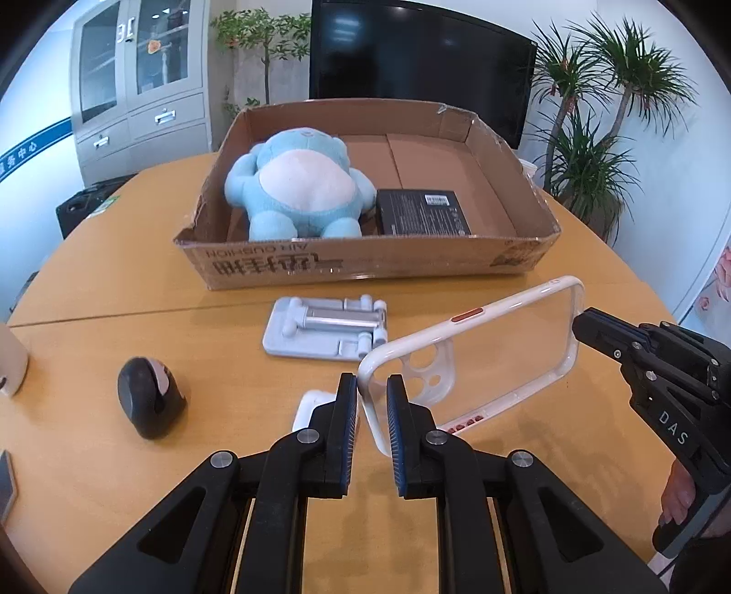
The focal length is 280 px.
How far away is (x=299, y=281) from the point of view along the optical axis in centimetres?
29.4

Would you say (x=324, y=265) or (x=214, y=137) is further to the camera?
(x=214, y=137)

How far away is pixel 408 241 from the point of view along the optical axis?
0.249m

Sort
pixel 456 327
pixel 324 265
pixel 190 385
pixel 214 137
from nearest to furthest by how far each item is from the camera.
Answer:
pixel 456 327 < pixel 190 385 < pixel 324 265 < pixel 214 137

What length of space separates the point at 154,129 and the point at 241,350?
1252 millimetres

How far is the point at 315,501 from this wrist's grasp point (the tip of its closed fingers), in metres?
0.104

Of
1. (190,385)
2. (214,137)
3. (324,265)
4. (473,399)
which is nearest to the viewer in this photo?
(473,399)

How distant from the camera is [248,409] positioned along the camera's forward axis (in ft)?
0.653

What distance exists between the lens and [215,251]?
0.225 m

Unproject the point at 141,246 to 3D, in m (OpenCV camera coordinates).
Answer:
(-0.374, -0.105, 0.352)

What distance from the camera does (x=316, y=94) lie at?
94.2 centimetres

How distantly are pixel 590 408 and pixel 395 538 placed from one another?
8.86 inches

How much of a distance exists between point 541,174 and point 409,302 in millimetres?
1699

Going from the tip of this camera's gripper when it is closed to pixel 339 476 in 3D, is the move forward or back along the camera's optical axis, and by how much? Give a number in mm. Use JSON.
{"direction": "back", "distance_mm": 66}

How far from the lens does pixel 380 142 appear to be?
45.7 centimetres

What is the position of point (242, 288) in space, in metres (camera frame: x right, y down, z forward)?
(-0.137, -0.024, 0.294)

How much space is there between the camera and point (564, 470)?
166 mm

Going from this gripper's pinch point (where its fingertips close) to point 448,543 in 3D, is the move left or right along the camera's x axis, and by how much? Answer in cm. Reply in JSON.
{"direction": "right", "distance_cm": 1.7}

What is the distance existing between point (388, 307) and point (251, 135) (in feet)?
1.370

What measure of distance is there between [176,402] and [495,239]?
1.046 feet

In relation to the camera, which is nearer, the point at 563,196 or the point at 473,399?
the point at 473,399

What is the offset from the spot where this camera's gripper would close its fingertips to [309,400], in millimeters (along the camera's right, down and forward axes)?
(-39, 30, 59)

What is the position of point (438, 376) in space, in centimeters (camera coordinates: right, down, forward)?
(3.9, 3.6, 14.6)

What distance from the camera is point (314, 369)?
23.1 cm

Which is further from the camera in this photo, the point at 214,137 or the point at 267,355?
the point at 214,137

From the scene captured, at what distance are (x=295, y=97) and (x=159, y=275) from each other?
1337 millimetres

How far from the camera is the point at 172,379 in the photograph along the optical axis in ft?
0.575
